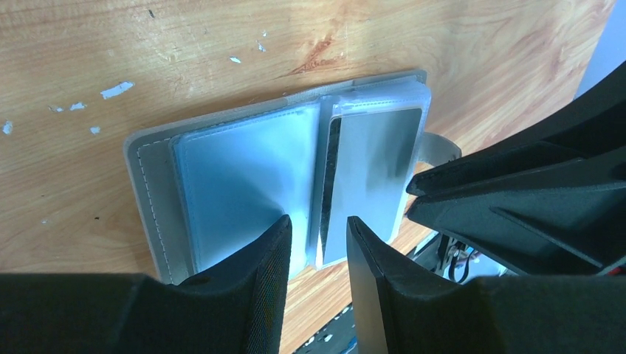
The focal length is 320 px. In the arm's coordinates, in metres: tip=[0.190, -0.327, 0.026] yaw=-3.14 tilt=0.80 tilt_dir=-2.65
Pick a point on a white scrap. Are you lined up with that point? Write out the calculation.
White scrap: at (7, 129)
Where the gripper would land if lowered vertically: (304, 210)
Error right in the image ≈ -0.088 m
Error up in the image ≈ 0.061 m
Image right, in the arm's axes = (cos(yaw), sin(yaw)) = (cos(-3.14), sin(-3.14)) = (-1.000, -0.002)
Image up, in the arm's axes = (-sin(yaw), cos(yaw)) = (0.002, -1.000)
Move = error right · image right + error up · image up = -0.088 · (-1.000, -0.002) + 0.061 · (0.002, -1.000) = (0.088, -0.061) m
New position = tip + move = (0.190, -0.327) + (0.088, -0.061) = (0.278, -0.388) m
Distance to move = √(0.088² + (-0.061)²) = 0.107 m
Lined up (within 0.02 m)? 0.107 ≥ 0.02, so no
